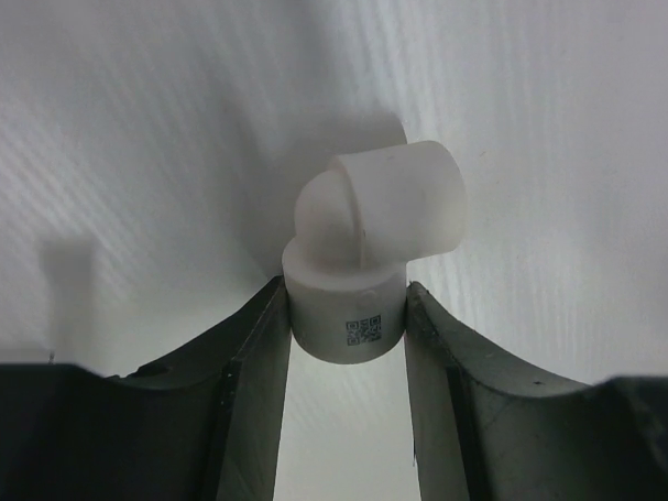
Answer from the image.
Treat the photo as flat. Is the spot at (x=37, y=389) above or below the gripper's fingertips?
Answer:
In the photo, the spot at (x=37, y=389) is below the gripper's fingertips.
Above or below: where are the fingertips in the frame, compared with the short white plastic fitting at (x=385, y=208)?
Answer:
The fingertips appear below the short white plastic fitting at (x=385, y=208) in the frame.
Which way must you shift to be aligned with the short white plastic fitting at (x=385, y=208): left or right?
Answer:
Confirmed: right.
